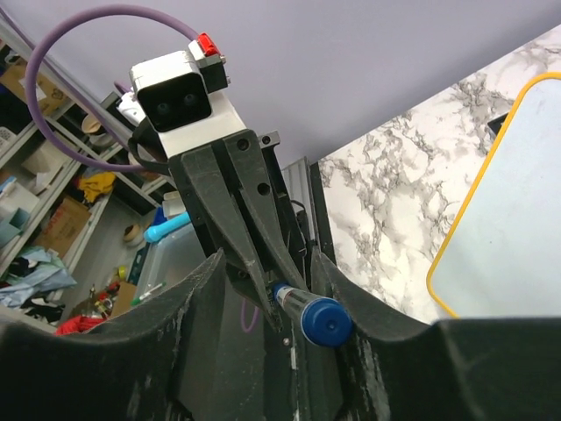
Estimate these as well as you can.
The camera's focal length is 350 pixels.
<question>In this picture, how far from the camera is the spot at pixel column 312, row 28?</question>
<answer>about 68.0 cm</answer>
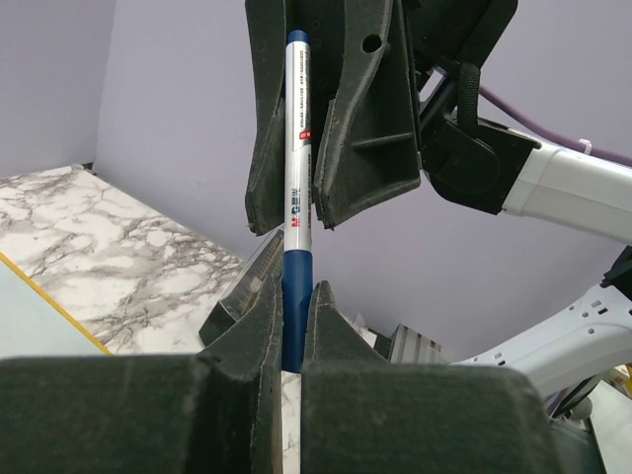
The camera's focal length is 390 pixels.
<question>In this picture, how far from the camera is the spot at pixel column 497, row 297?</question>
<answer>about 68.2 cm</answer>
